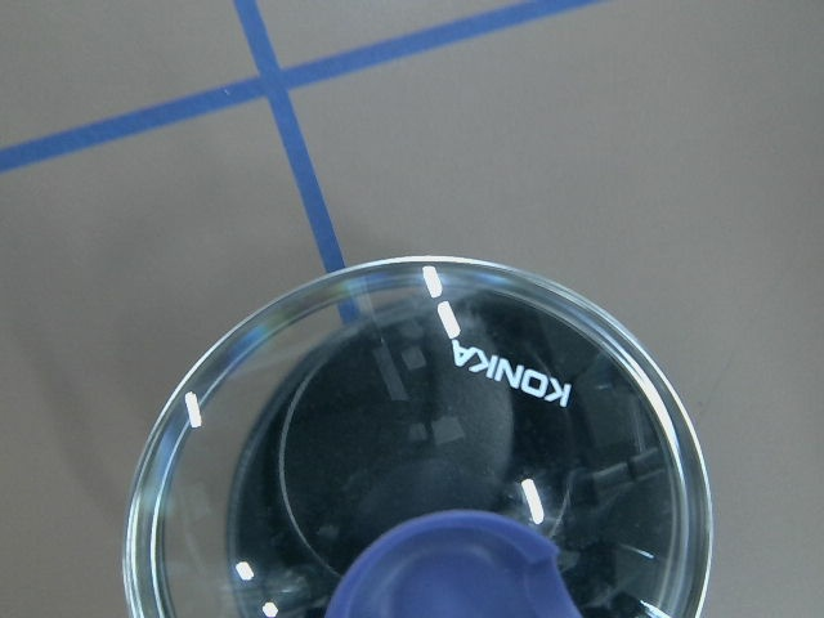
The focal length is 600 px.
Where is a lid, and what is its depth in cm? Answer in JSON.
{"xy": [374, 425], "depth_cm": 23.7}
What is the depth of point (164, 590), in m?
0.200
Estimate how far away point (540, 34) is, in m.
0.303
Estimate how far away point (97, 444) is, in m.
0.282
